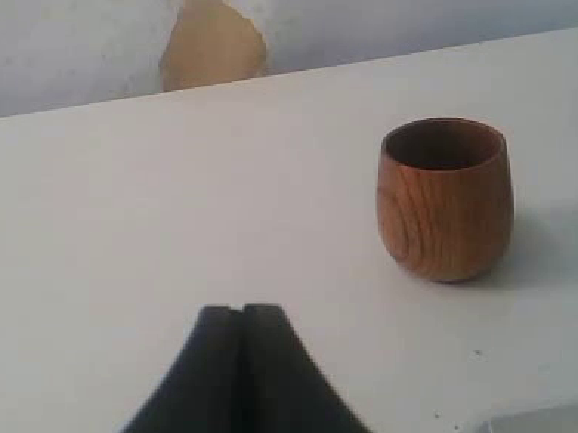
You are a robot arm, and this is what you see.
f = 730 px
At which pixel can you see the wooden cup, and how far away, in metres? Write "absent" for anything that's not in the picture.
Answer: (445,201), 0.386 metres
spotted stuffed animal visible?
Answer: no
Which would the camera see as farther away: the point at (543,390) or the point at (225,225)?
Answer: The point at (225,225) is the more distant one.
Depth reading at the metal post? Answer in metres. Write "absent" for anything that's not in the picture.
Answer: absent
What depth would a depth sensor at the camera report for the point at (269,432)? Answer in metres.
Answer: It's roughly 0.082 metres from the lens.
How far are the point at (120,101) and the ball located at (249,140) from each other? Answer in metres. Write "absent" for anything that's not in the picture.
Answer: absent
